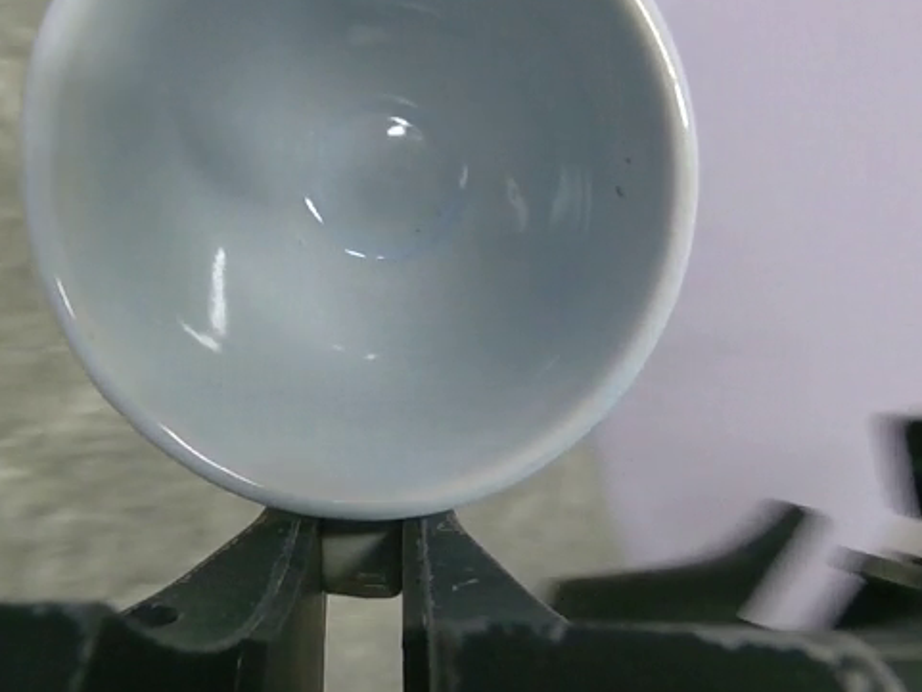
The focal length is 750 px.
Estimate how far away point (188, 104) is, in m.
0.104
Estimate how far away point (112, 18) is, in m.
0.092
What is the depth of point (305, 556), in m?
0.096
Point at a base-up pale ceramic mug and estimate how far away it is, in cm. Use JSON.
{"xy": [361, 179], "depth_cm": 12.6}
